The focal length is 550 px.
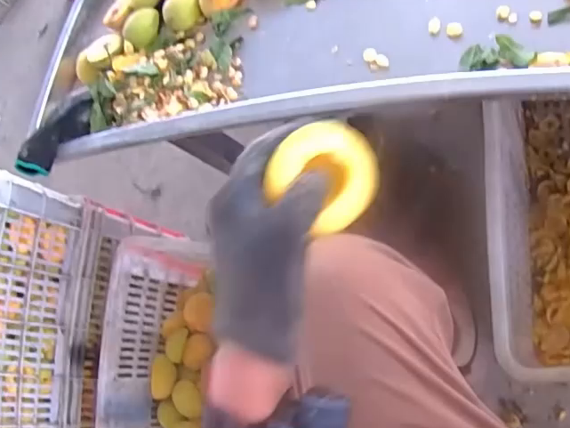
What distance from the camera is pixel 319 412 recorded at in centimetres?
30.6

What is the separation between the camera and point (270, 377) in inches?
12.35

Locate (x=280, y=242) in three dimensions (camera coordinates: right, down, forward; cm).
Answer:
(-0.2, 1.6, 31.4)

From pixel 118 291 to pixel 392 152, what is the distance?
48.2 centimetres

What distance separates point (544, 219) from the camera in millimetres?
726

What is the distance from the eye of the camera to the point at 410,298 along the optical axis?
1.377ft

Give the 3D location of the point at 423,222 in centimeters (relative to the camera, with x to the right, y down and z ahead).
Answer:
(20.1, 1.2, 77.9)

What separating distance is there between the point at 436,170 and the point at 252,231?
59.8cm

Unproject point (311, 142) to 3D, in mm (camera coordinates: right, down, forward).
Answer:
(16, -44, 343)

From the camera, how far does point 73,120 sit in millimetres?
714

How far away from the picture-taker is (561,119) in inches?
32.04

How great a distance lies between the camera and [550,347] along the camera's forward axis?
63.5cm

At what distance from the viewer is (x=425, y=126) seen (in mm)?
919

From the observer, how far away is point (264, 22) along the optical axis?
2.141 ft
